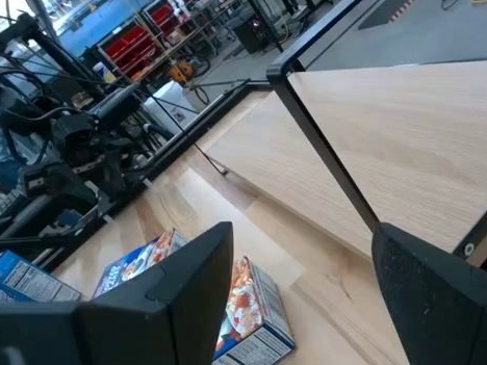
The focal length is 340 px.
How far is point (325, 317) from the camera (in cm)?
24.1
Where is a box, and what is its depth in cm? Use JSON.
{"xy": [146, 256], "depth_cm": 37.8}
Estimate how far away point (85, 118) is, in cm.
57.2
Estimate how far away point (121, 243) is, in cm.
56.0
